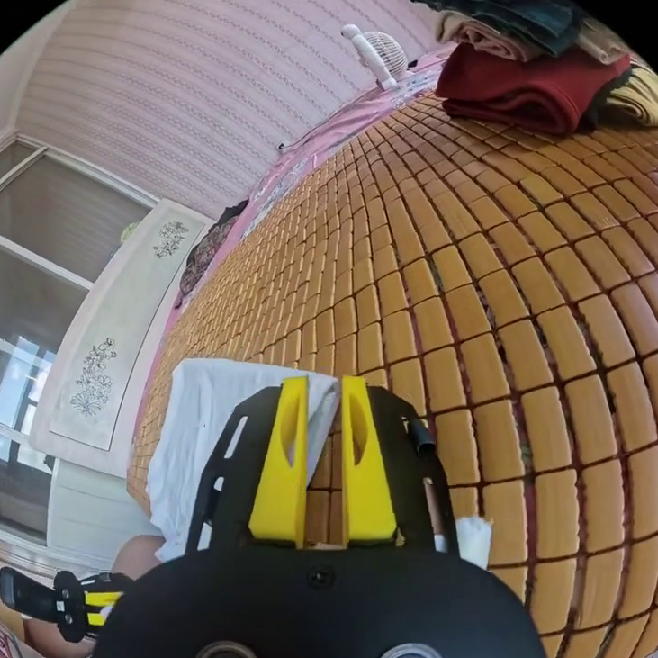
camera to the spot at pixel x=505, y=381 distance pls
~0.13 metres
Less than 0.79 metres between the lens and the spot at pixel x=174, y=274? Answer yes or no.
no
Is the spot at pixel x=134, y=366 less than 0.9 metres from the camera? Answer yes or no.
no
